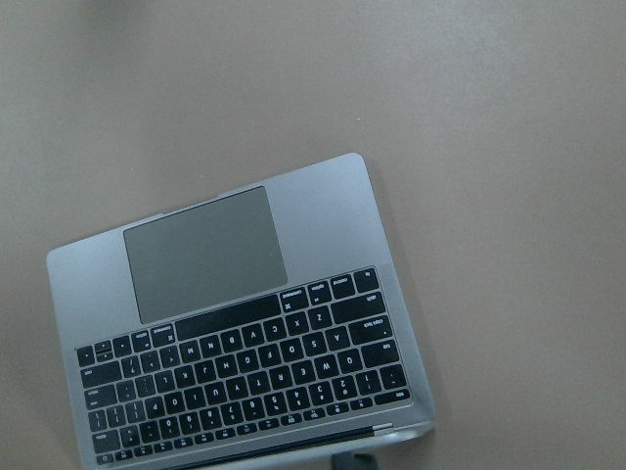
Of the spot at pixel column 182, row 282 and the spot at pixel column 551, row 207, which one is farther from the camera? -> spot at pixel column 182, row 282
In this image, is the spot at pixel column 230, row 62 over 100 centimeters away from the camera? (yes/no) -> no
Let me know the depth of the spot at pixel column 188, row 265. [cm] Number only. -> 39
So how far away from us is the spot at pixel column 583, row 392 in this picture in cm? Number only. -> 32
